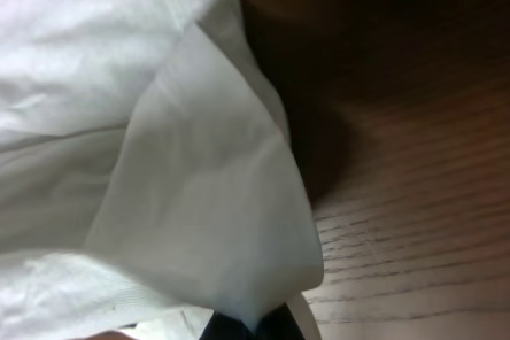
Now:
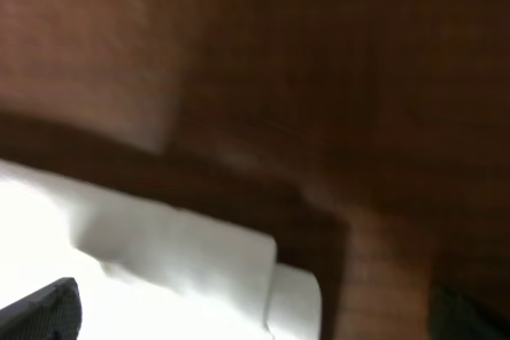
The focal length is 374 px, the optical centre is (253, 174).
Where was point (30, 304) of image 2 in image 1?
on the gripper
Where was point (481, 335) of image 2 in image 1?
on the gripper
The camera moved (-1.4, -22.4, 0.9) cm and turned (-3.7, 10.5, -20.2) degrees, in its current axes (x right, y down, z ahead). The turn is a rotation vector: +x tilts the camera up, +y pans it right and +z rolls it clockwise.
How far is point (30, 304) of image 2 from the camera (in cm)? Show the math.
Match in image 1: it moves with the camera, so can't triangulate
Depth ≈ 7.7 cm
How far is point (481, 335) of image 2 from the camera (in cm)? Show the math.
Match in image 1: it moves with the camera, so can't triangulate
Depth ≈ 7.3 cm
